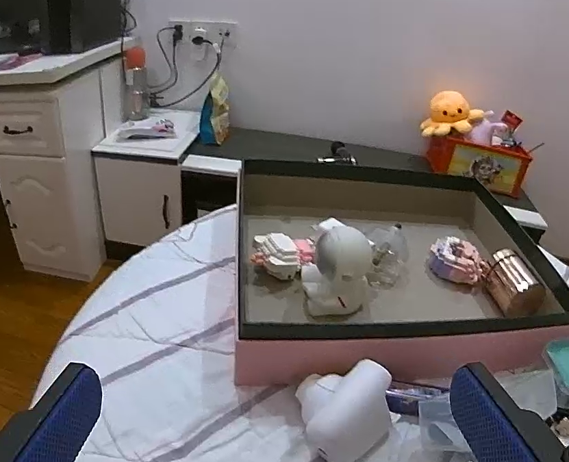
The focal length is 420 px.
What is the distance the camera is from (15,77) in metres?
0.93

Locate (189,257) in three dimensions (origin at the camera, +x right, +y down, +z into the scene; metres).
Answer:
(-0.087, 0.024, 0.379)

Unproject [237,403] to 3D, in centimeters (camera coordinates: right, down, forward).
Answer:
(-3.0, 11.3, 25.9)

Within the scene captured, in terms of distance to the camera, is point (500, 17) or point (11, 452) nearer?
point (11, 452)

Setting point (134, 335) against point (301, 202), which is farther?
point (301, 202)

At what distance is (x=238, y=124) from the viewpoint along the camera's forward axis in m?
1.53

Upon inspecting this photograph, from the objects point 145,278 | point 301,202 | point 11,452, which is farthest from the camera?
point 301,202

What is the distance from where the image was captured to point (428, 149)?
4.876ft

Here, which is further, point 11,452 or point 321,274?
point 321,274

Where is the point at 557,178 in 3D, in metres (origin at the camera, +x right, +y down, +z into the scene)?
(1.127, -0.222, 1.472)

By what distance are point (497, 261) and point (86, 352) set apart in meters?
0.36

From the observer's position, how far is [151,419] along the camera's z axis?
0.779 feet

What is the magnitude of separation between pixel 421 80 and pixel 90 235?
1253 millimetres

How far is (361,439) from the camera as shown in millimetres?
218

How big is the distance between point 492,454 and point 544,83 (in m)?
1.63

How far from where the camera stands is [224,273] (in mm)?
367

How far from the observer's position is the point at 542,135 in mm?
1392

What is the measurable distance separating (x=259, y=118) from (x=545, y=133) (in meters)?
1.11

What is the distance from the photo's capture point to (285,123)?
59.28 inches

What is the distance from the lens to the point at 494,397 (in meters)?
0.09

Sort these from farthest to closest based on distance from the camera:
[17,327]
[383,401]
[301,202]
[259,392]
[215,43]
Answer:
[215,43] → [17,327] → [301,202] → [259,392] → [383,401]

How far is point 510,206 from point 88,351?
132.2 cm

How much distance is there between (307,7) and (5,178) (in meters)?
1.13
